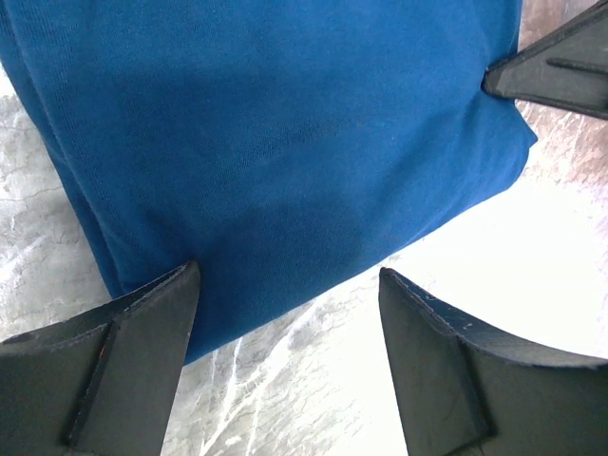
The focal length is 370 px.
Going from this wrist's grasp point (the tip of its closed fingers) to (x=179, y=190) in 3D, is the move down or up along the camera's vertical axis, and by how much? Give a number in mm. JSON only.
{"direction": "up", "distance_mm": 33}

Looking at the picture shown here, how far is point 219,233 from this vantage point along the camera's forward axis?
0.489ft

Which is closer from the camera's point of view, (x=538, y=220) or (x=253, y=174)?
(x=253, y=174)

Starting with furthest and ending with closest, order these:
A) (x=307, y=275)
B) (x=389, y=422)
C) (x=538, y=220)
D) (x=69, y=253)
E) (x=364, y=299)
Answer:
(x=538, y=220) → (x=389, y=422) → (x=364, y=299) → (x=307, y=275) → (x=69, y=253)

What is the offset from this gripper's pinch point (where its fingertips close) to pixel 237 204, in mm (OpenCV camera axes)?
(-20, -28, 0)

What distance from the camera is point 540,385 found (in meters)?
0.048

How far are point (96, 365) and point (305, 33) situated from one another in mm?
138

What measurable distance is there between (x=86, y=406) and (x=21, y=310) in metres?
0.088

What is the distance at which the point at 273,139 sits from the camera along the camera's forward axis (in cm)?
15.0

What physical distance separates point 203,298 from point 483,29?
0.212m

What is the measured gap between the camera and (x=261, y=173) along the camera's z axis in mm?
151

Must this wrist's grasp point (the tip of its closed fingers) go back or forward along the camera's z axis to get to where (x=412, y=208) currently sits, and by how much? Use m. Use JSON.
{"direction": "forward", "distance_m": 0.037}

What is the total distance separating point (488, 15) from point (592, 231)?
32.2 centimetres

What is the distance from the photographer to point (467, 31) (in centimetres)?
20.4

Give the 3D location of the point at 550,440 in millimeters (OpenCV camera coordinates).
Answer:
(34, 29, 51)

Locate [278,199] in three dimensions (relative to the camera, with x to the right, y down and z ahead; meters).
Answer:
(-0.010, -0.013, 0.156)

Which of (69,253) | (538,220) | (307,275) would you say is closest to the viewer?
(69,253)

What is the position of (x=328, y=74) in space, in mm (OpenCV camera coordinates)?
(11, -67, 158)

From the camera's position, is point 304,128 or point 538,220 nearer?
point 304,128

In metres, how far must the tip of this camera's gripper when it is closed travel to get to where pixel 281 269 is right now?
0.012

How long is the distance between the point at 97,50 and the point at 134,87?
0.048ft

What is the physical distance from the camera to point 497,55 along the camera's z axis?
0.226 metres

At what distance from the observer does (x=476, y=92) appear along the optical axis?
22.2cm

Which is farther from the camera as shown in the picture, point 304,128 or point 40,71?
point 304,128

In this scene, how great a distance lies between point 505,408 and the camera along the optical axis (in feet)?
0.186

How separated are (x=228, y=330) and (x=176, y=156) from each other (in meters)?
0.076

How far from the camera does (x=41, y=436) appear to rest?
65mm
